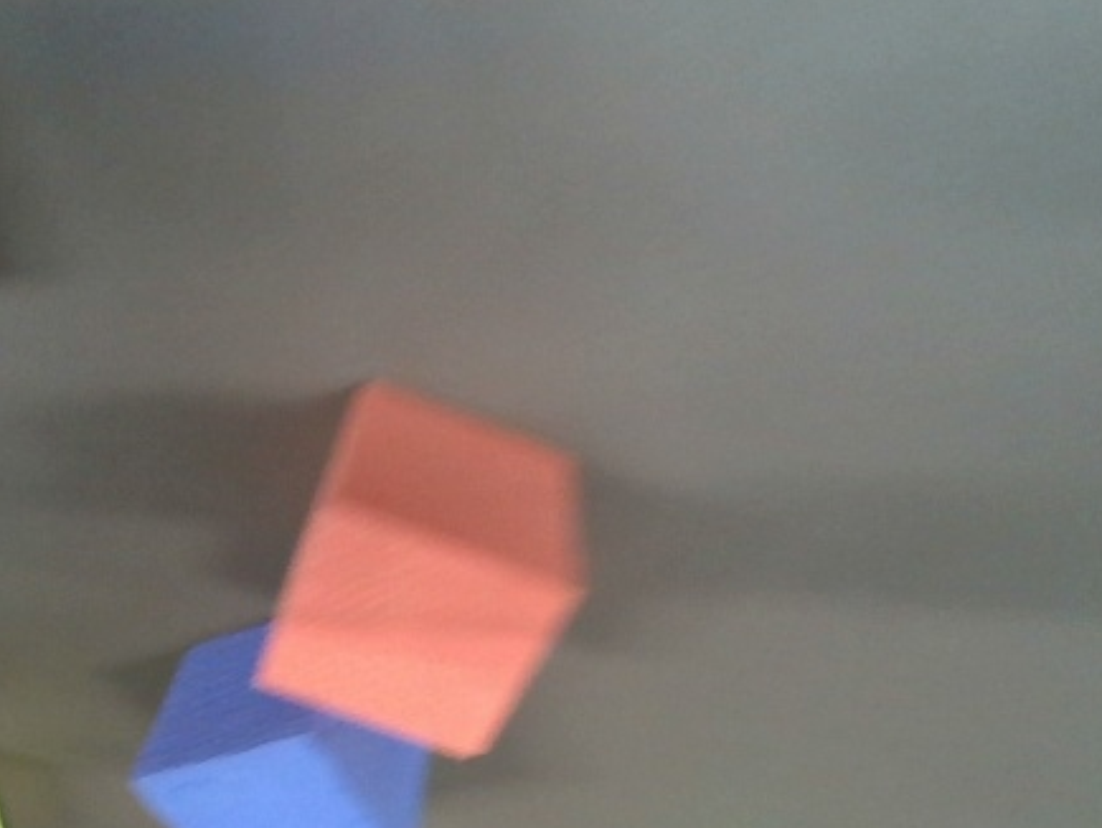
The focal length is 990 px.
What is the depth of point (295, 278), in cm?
24.9
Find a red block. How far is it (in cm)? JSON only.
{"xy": [432, 587], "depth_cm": 22.3}
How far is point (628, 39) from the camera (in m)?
0.211
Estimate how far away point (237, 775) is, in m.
0.268
